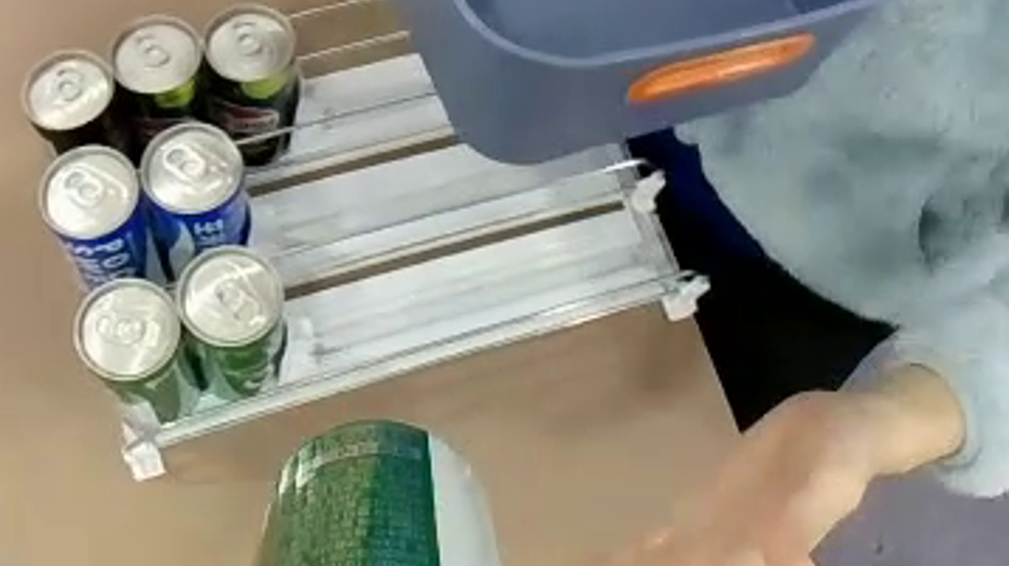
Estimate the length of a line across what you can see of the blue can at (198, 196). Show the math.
Actual span ~ 4.9 cm
Opposite edges: (150, 207), (244, 186)
Apparent span = sqrt((244 - 150)**2 + (207 - 186)**2) = 96 px
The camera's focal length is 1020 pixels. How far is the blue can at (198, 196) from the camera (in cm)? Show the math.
Distance = focal length * actual span / apparent span = 1020 * 4.9 / 96 = 52.1 cm
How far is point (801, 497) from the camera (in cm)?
42.5
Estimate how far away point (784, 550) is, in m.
0.429
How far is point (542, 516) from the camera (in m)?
0.619
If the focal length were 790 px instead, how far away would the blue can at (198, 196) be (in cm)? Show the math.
Distance = focal length * actual span / apparent span = 790 * 4.9 / 96 = 40.3 cm
